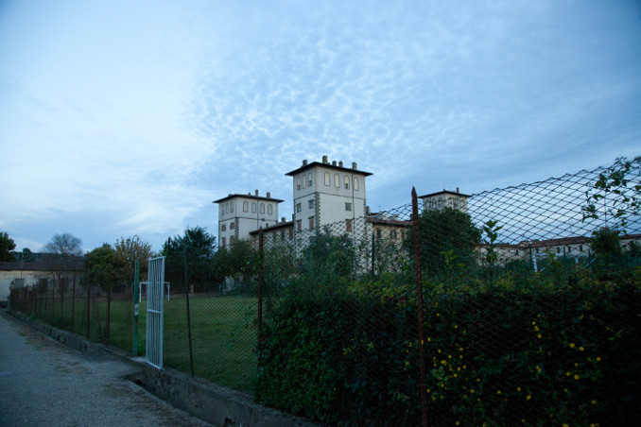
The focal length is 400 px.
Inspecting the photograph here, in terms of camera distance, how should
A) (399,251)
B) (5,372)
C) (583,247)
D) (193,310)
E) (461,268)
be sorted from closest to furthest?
(583,247) → (461,268) → (399,251) → (193,310) → (5,372)

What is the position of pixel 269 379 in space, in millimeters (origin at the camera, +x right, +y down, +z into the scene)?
(-592, 1941, 4621)

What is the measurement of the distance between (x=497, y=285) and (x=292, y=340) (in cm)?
239

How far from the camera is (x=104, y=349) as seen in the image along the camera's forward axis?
968 cm

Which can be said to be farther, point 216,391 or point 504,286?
point 216,391

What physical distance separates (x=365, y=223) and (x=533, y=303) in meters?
1.66

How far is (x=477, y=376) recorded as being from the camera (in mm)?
2783

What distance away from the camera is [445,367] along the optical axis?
2.97 metres

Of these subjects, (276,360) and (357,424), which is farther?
(276,360)

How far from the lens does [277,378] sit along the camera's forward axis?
14.8ft

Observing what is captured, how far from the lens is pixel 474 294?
2902mm

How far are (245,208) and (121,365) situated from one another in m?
60.2

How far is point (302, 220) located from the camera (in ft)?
174

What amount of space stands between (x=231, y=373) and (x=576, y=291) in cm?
569

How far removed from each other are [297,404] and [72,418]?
359 centimetres

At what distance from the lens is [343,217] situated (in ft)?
173

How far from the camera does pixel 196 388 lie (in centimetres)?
567

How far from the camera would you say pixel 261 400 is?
4.71 m

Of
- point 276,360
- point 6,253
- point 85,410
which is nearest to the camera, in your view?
point 276,360

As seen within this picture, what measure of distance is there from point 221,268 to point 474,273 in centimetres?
403

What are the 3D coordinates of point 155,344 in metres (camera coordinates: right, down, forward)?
(-3.03, 2.41, 7.26)

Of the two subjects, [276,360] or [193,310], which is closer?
[276,360]

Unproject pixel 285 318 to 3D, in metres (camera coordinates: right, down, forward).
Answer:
(-0.41, 1.21, 4.53)
